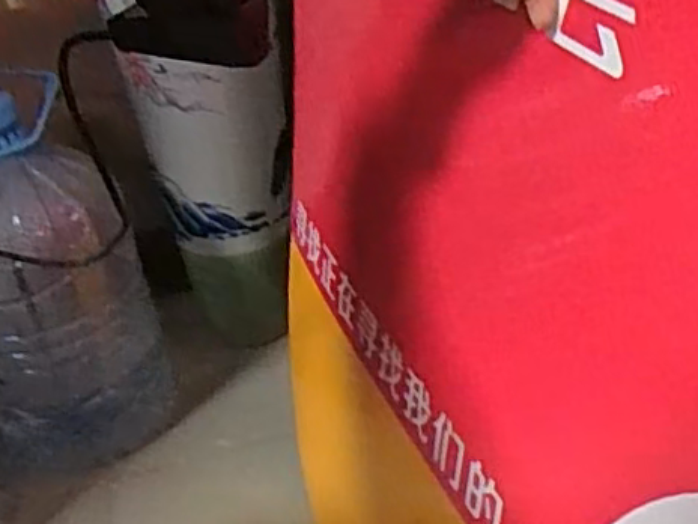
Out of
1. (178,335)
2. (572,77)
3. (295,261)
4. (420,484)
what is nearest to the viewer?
(572,77)

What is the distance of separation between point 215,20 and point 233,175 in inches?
23.33

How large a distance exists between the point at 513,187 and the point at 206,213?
1.820 feet

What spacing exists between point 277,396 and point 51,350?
25.6 centimetres

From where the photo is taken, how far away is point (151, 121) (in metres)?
0.96

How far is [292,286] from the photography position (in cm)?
103.1

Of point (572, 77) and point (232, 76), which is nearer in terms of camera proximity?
point (572, 77)

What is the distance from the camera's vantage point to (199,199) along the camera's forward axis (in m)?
1.00

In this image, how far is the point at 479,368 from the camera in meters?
0.61

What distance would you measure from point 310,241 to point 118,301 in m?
0.24

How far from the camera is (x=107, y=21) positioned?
0.41 meters

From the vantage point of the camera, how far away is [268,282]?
1.05 metres

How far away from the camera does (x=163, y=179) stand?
1.00 metres

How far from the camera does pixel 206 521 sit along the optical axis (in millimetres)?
898

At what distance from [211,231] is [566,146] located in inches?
23.96

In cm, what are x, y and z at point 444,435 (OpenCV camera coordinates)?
(6.0, 10.9, 57.2)

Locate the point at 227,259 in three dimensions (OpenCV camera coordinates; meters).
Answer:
(-0.139, -0.003, 1.043)

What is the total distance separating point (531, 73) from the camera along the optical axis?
439mm

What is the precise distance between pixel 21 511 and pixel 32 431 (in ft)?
0.29

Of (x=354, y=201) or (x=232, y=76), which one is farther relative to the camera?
(x=232, y=76)

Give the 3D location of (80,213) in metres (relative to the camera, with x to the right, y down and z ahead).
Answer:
(-0.255, -0.046, 0.862)

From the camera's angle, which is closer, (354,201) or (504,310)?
(504,310)

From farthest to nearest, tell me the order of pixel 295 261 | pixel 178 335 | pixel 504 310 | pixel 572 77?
pixel 178 335 → pixel 295 261 → pixel 504 310 → pixel 572 77
